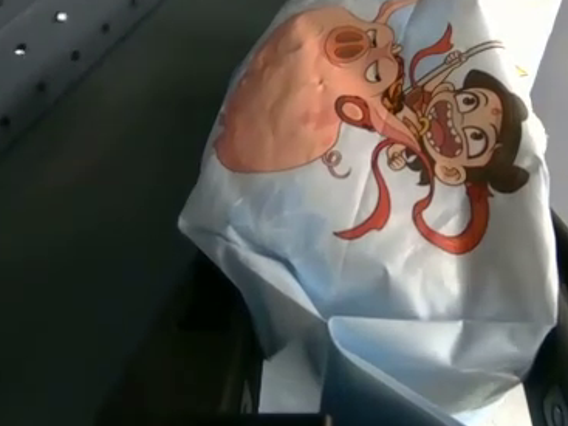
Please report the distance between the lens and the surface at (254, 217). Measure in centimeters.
8.6
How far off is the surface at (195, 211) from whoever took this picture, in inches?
3.6
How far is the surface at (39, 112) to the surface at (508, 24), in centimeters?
24.0
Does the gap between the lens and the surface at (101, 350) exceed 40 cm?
nope
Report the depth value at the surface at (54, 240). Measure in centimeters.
24.2
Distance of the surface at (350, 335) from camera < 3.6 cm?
nope
